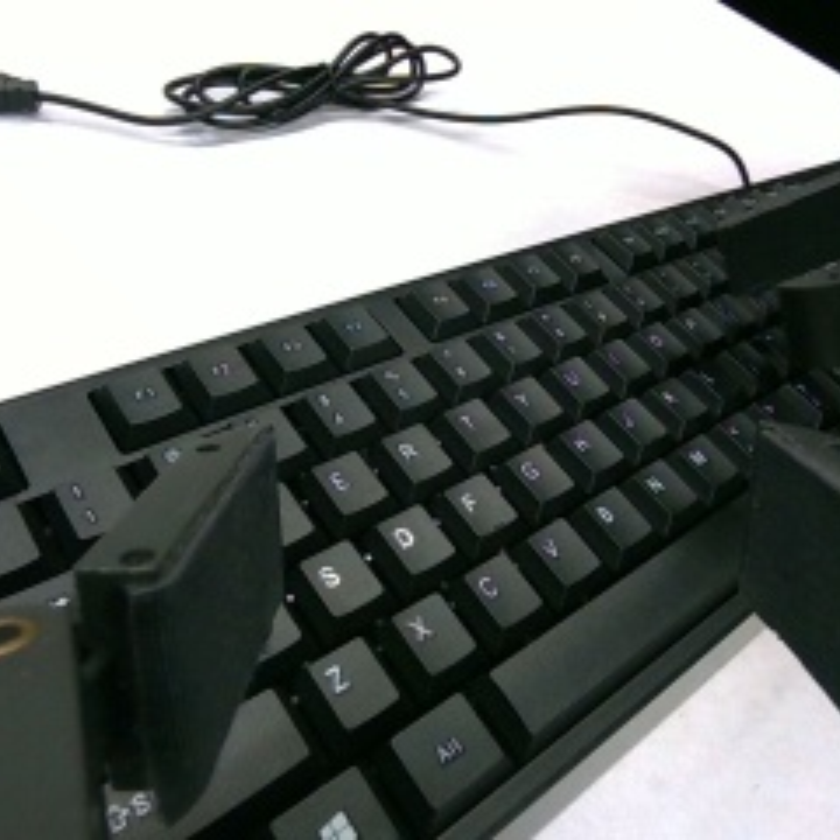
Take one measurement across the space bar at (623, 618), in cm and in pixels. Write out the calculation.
Real span ≈ 1.7 cm
Endpoints: (603, 592), (652, 656)
Apparent span = √((652 - 603)² + (656 - 592)²) = 81 px
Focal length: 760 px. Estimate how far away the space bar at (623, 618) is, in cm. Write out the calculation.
Distance from the camera = focal length · real span / apparent span = 760 · 1.7 / 81 = 16.0 cm
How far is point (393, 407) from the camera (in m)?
0.186
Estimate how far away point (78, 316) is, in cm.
21.0
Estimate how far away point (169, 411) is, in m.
0.168
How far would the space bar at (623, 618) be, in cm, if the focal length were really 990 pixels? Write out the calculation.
Distance from the camera = focal length · real span / apparent span = 990 · 1.7 / 81 = 20.8 cm
